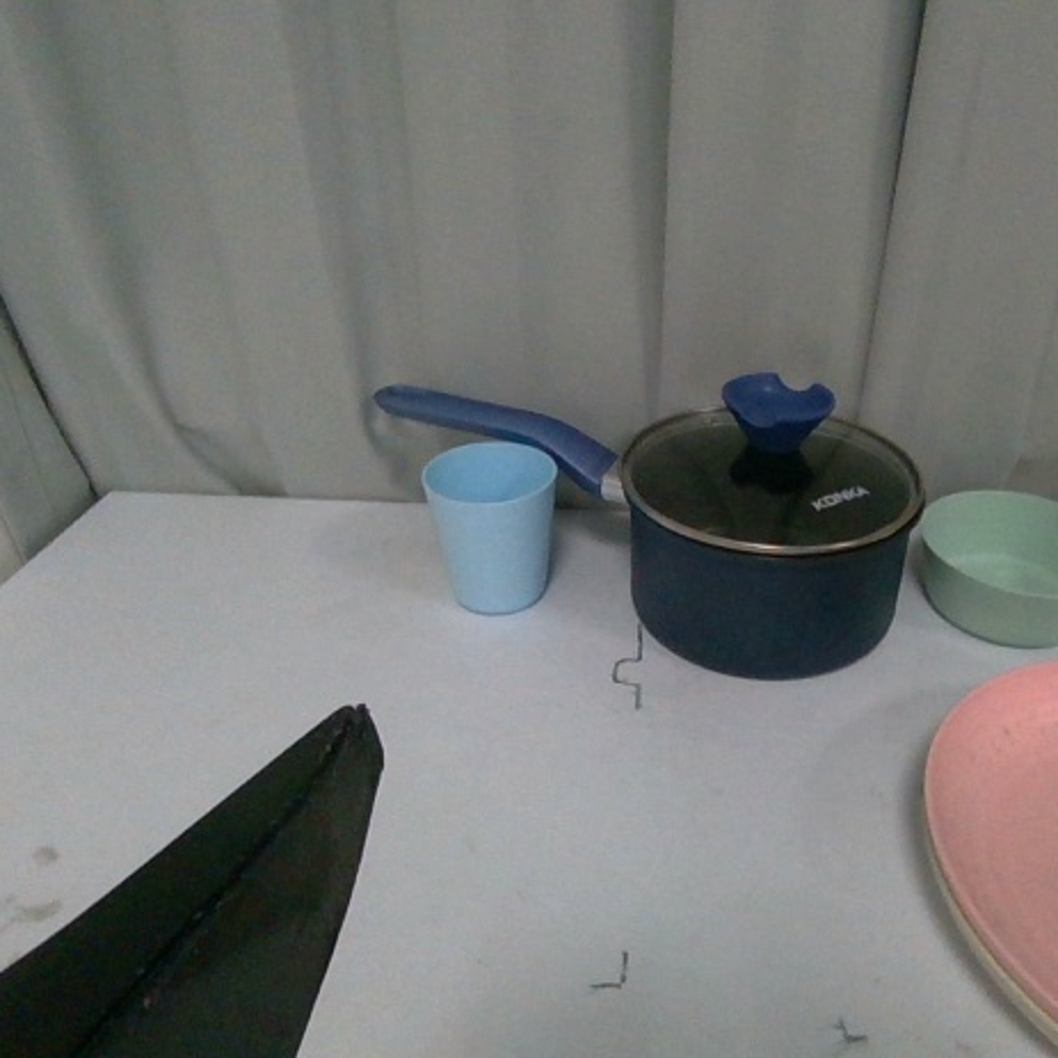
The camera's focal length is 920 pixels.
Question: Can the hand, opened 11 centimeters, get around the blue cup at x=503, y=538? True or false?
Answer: True.

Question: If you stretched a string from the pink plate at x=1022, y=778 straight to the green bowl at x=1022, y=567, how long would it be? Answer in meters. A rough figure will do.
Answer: 0.21 meters.

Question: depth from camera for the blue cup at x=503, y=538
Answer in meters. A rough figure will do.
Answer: 0.51 meters.

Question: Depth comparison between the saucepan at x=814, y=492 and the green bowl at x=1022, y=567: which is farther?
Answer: The green bowl.

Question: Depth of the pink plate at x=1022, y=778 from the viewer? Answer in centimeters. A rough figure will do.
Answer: 43 centimeters.

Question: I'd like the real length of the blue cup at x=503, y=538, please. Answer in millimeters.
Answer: 104 millimeters.

